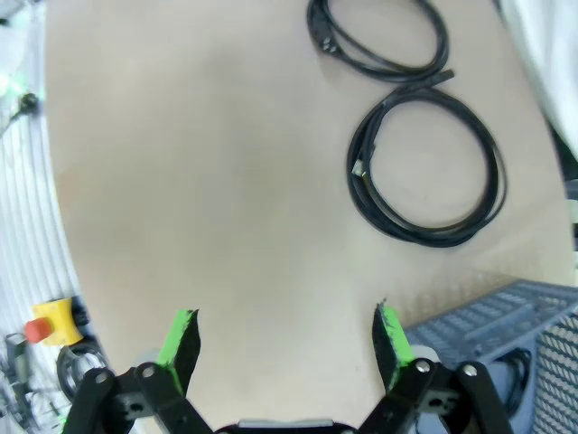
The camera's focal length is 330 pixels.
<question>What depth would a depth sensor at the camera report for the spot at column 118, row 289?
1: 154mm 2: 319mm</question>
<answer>2</answer>
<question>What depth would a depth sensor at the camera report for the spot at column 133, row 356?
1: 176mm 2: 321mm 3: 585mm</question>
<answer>2</answer>
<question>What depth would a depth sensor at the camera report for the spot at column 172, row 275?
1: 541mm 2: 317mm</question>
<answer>2</answer>
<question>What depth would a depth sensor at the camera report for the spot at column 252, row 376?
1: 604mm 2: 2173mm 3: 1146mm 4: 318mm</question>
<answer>4</answer>
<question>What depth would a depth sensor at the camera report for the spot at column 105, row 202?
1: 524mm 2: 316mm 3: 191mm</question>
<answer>2</answer>
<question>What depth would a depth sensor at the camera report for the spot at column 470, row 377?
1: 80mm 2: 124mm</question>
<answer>1</answer>
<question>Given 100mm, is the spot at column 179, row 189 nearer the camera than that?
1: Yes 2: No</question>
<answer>2</answer>
